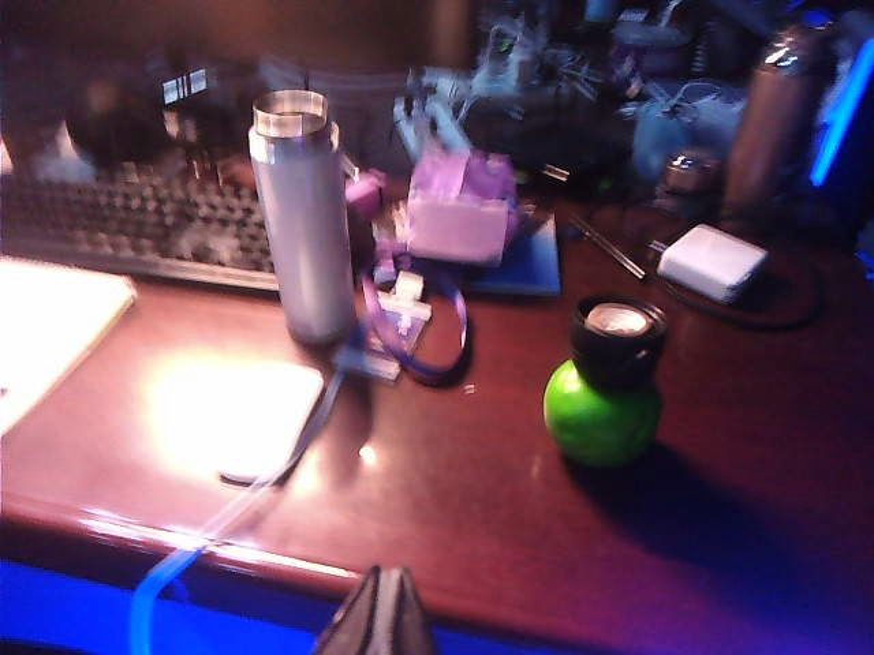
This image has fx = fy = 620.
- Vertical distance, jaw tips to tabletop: 11 in
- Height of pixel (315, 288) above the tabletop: 2 in
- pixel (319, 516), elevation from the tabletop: 0 in
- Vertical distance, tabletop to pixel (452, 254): 1 in
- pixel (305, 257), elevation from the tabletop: 3 in
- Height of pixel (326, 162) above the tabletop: 6 in
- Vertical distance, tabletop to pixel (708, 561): 0 in
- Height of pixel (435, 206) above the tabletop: 3 in
